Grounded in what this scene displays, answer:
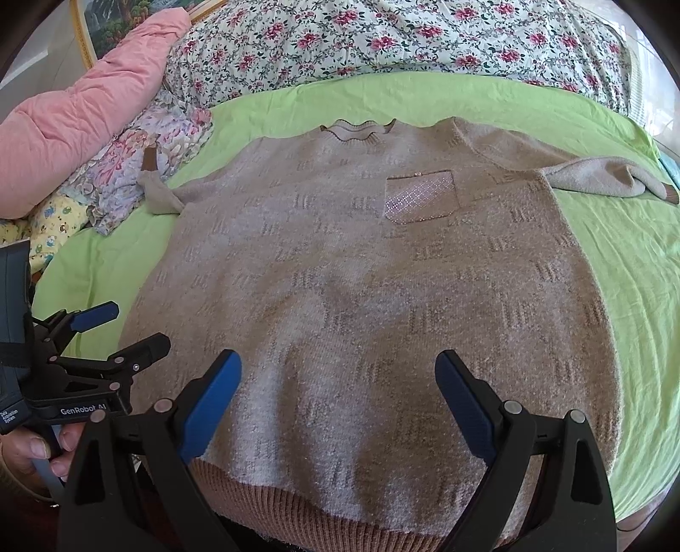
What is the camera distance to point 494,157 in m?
0.25

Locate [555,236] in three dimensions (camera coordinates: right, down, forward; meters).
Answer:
(0.180, -0.039, 0.160)

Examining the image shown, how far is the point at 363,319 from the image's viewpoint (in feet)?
0.59

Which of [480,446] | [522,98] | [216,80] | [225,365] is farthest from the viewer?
[216,80]

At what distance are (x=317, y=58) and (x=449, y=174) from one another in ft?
1.46

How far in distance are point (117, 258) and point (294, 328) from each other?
43.4 centimetres

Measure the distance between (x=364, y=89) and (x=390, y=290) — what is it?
48.9 cm

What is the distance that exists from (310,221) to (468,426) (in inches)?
8.84

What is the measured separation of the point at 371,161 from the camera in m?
0.29

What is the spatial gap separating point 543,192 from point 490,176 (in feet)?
0.22

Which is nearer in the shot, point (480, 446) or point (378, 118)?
point (480, 446)

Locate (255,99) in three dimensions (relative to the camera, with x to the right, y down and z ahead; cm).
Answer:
(-20.6, -46.3, 52.1)

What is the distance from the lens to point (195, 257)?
262mm

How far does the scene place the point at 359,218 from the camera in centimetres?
24.5

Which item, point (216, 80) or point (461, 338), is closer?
point (461, 338)

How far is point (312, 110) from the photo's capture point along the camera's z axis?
479mm

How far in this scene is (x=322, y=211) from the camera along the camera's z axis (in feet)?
0.85

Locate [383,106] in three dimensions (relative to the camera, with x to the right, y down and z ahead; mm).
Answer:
(91, -347, 427)

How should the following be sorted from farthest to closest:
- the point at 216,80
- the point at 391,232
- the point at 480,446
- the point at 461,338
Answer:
the point at 216,80, the point at 391,232, the point at 461,338, the point at 480,446

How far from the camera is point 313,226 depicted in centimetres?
25.0

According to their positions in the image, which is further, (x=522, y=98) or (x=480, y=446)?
(x=522, y=98)

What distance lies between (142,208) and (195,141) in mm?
251

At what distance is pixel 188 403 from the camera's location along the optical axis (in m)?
0.07
